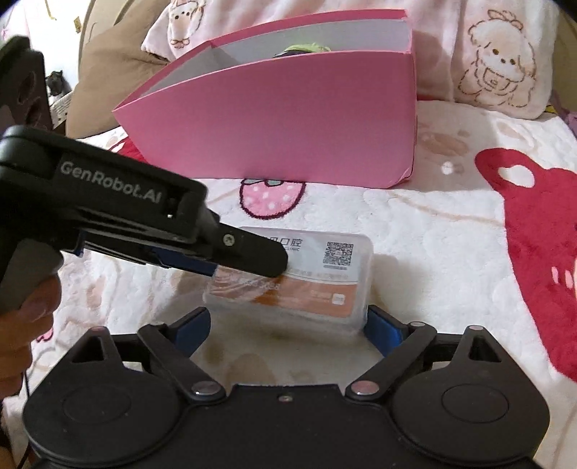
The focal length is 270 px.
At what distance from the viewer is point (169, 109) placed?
7.23 inches

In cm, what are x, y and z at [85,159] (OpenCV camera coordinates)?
(-6.2, -2.7, 6.3)

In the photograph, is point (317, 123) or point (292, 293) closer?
point (292, 293)

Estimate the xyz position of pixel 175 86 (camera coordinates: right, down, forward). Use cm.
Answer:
(-8.2, -11.9, 16.1)

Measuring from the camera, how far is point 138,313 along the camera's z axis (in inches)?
6.83

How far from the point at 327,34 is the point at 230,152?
0.202 metres

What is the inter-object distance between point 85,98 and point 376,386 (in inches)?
31.74

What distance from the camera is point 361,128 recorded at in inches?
5.96

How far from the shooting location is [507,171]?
163 millimetres

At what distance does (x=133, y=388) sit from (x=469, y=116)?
337 mm

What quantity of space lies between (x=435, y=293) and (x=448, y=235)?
43mm

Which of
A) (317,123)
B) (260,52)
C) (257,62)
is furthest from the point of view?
(260,52)

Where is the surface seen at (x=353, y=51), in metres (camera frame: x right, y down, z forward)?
(0.034, -0.101, 0.109)

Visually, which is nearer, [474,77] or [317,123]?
[317,123]

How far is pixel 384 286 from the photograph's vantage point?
0.472ft

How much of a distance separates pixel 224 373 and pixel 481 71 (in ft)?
1.233

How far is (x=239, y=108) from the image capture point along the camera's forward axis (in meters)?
0.168

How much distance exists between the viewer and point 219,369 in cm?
13.7

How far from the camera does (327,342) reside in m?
0.134

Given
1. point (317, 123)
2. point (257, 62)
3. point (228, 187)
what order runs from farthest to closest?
point (228, 187), point (317, 123), point (257, 62)

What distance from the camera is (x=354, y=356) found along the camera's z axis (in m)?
0.125

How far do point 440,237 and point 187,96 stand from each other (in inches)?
7.92
